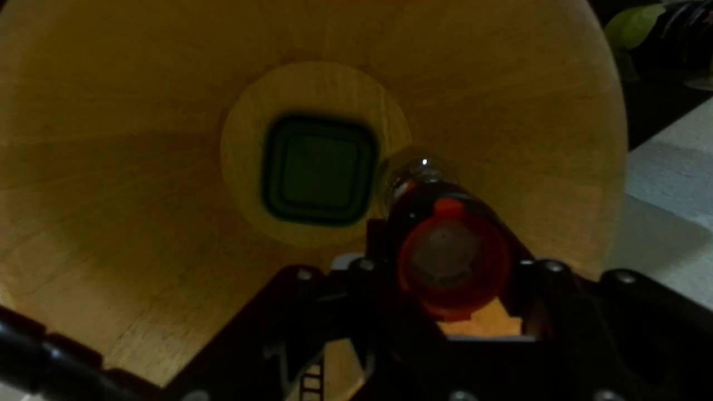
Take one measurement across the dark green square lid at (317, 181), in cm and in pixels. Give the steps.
True size ≈ 8.7 cm
Edges: (313, 223), (324, 118)
Size in pixels = √((324 − 313)² + (223 − 118)²) = 106 px
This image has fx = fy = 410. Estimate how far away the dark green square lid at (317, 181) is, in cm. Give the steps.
Depth = focal length × true size ÷ size in pixels = 410 × 8.7 ÷ 106 = 33.7 cm
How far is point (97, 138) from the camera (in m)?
0.212
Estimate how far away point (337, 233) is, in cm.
34.9
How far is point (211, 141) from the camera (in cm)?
30.6
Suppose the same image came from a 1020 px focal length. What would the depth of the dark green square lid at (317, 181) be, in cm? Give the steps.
Depth = focal length × true size ÷ size in pixels = 1020 × 8.7 ÷ 106 = 83.7 cm
